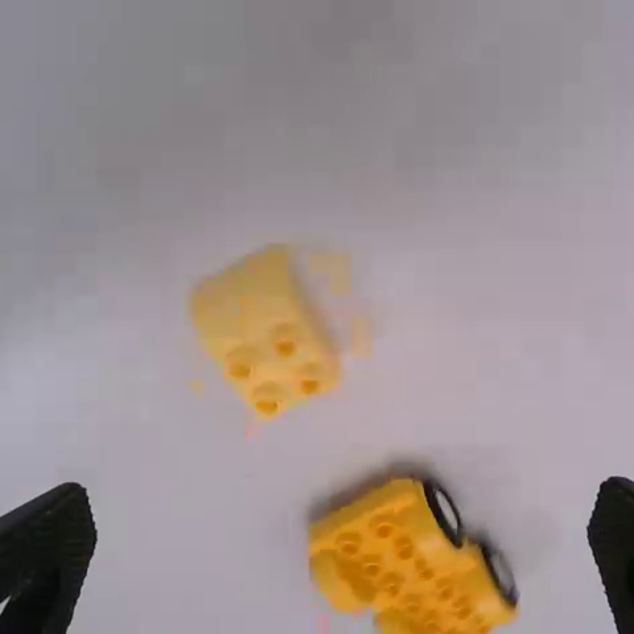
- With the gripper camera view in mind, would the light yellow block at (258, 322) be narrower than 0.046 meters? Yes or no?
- Yes.
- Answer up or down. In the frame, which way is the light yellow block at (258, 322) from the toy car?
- Up.
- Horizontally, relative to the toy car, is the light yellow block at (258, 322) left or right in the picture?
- Left.
